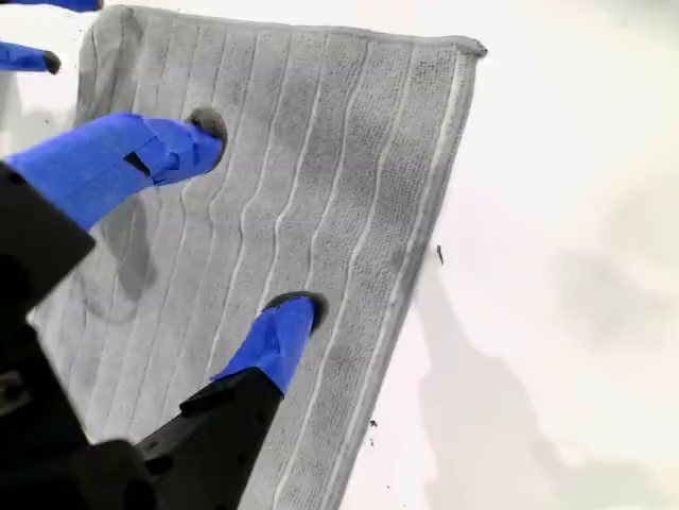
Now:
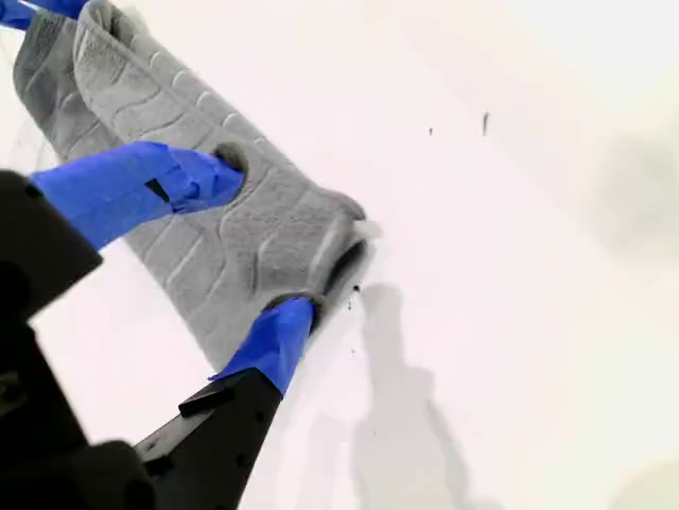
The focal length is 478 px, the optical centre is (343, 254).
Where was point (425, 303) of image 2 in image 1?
[434, 425]
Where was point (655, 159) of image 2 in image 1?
[595, 266]
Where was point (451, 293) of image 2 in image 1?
[454, 412]
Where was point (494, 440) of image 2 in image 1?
out of view
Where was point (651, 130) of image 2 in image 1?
[584, 239]
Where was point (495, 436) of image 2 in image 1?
out of view
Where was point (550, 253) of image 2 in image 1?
[530, 362]
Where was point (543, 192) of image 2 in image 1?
[507, 308]
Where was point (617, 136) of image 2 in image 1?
[556, 249]
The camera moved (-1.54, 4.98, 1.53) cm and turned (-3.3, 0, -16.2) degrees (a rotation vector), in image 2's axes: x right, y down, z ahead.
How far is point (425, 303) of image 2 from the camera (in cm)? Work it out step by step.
Same point in image 1: (434, 425)
Lens distortion: small
With the camera's turn undone = (434, 425) rotated by (3.3, 0, 16.2) degrees = (386, 413)
Parallax in y = 413 - 303 = 110 px
Pixels from centre = 413 - 254 = 159 px
Depth = (focal length * move down - pixels from centre * move ahead) / parallax = (478 * 4.98 - 159 * 1.53) / 110 = (2380.44 - 243.27) / 110 = 2137.17 / 110 = 19.4 cm
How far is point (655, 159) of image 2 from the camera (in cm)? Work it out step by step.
Same point in image 1: (595, 266)
Lens distortion: small
With the camera's turn undone = (595, 266) rotated by (3.3, 0, 16.2) degrees = (585, 308)
Parallax in y = 308 - 159 = 149 px
Pixels from centre = 308 - 254 = 54 px
Depth = (focal length * move down - pixels from centre * move ahead) / parallax = (478 * 4.98 - 54 * 1.53) / 149 = (2380.44 - 82.62) / 149 = 2297.82 / 149 = 15.4 cm
